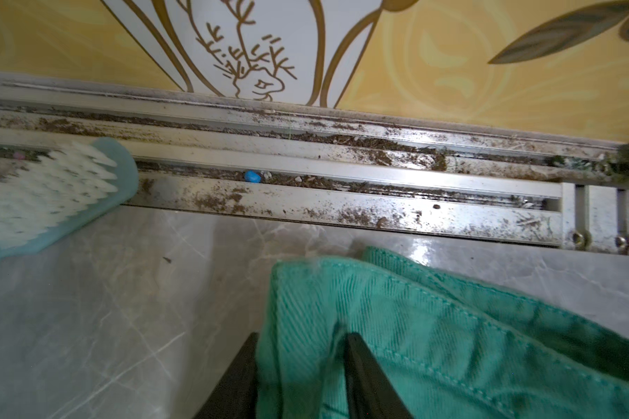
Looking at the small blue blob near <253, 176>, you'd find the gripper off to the right in this shot.
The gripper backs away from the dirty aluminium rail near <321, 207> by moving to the left.
